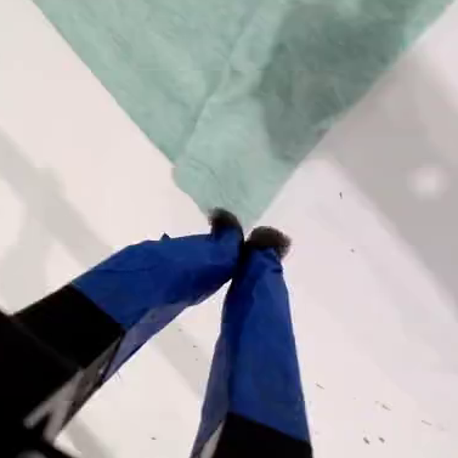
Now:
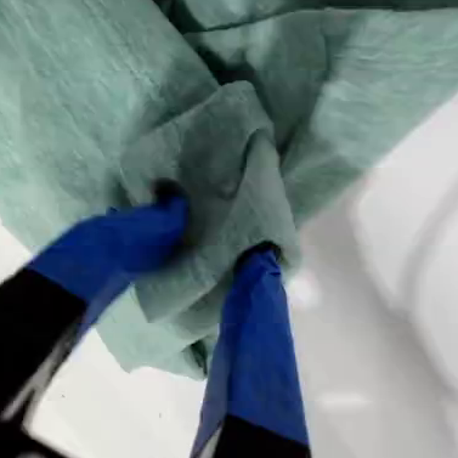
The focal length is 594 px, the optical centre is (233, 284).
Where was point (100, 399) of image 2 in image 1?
[287, 206]
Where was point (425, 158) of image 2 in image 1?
out of view
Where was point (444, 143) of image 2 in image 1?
out of view
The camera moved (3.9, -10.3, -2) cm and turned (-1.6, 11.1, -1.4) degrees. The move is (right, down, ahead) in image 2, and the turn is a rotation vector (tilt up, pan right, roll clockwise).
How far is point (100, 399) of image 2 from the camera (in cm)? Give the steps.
In image 1: (287, 206)
Lens distortion: small
Without the rotation = (287, 206) rotated by (1.6, -11.1, 1.4) degrees = (174, 189)
Shift in y = 189 − 399 = -210 px
Pixels from centre = 189 − 284 = -95 px
Depth = (focal length × move down − pixels from centre × move ahead) / shift = (594 × (-10.3) − (-95) × (-2)) / (-210) = (-6118.2 − 190) / (-210) = -6308.2 / (-210) = 30.0 cm
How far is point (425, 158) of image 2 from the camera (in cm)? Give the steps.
In image 1: out of view, so can't triangulate
Estimated depth ≈ 18.6 cm
